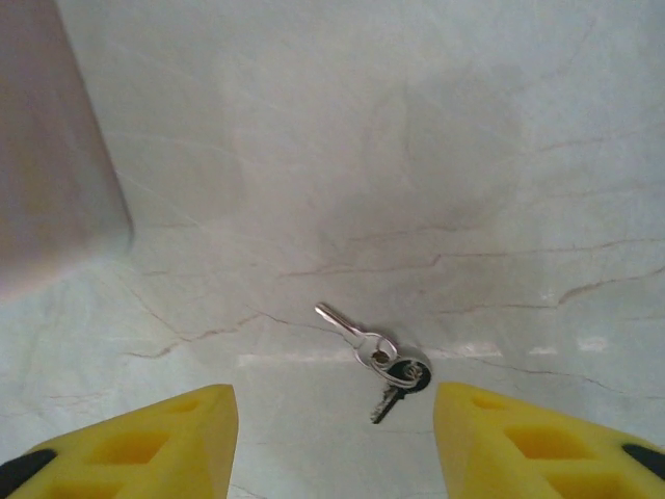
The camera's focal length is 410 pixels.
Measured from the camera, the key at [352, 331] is 5.1in away.
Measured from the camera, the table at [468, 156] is 4.2in away.
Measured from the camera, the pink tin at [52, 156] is 4.7in away.
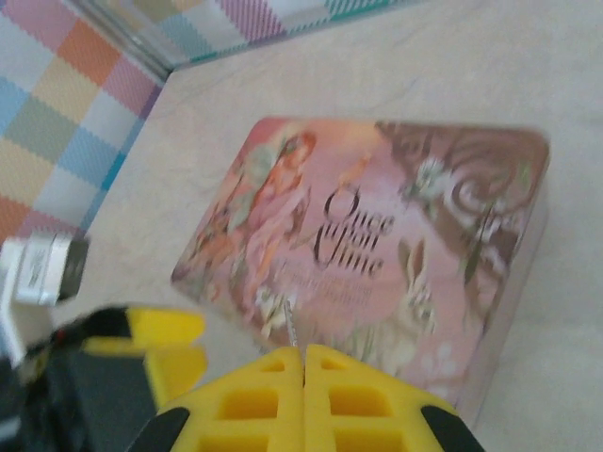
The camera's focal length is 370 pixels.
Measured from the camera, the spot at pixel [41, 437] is 7.3in away.
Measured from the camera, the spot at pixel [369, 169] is 10.1in away.
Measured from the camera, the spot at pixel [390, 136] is 10.2in away.
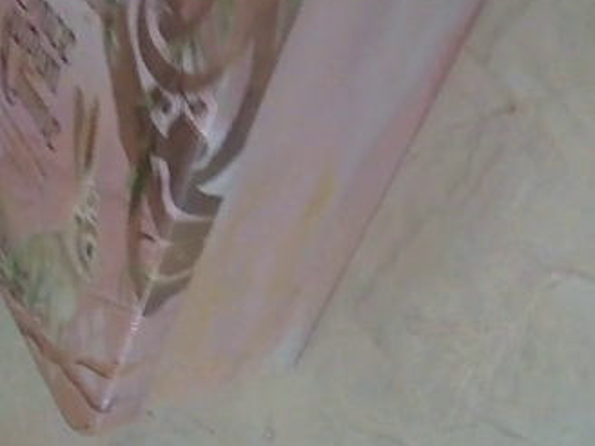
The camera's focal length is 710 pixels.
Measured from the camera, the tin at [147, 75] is 6.8in away.
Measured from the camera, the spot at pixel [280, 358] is 10.4in away.
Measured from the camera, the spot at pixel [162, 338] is 8.0in away.
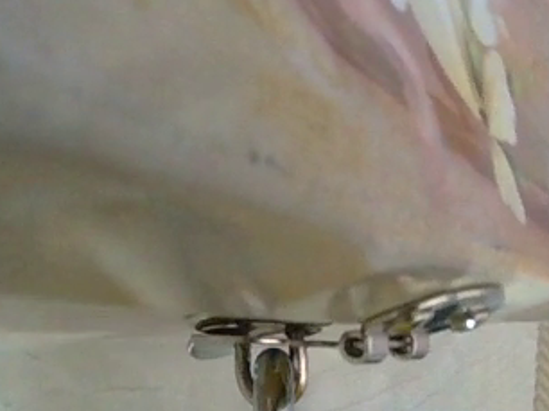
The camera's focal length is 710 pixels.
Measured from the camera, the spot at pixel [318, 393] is 11.0in away.
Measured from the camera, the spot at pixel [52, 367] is 6.9in away.
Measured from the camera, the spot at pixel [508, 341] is 19.0in away.
